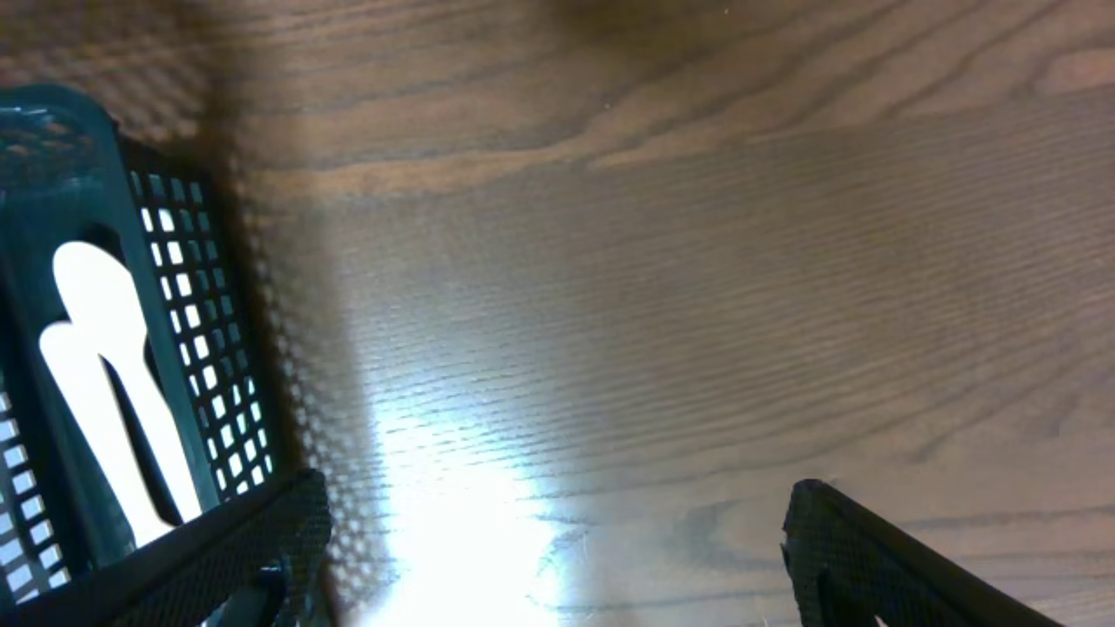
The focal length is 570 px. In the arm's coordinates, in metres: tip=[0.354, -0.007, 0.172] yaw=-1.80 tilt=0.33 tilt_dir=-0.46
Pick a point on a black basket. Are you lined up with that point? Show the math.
Black basket: at (67, 530)
Spot straight below the gripper: (524, 340)
Offset right in the image: about -0.213 m
Offset up in the image: about -0.087 m
Image right, in the arm's axes = (cos(yaw), sin(yaw)) = (cos(-1.80), sin(-1.80)) = (-0.227, -0.974)
Image up, in the arm's axes = (-sin(yaw), cos(yaw)) = (0.974, -0.227)
Move = offset right * image right + offset up * image up = -0.213 * (-0.227, -0.974) + (-0.087) * (0.974, -0.227) = (-0.036, 0.227) m
Goal = tip + move = (0.354, -0.007) + (-0.036, 0.227) = (0.318, 0.220) m
Length of the move = sqrt((-0.036)^2 + 0.227^2) = 0.230 m
Lined up (within 0.02 m)? 0.230 >= 0.02, so no
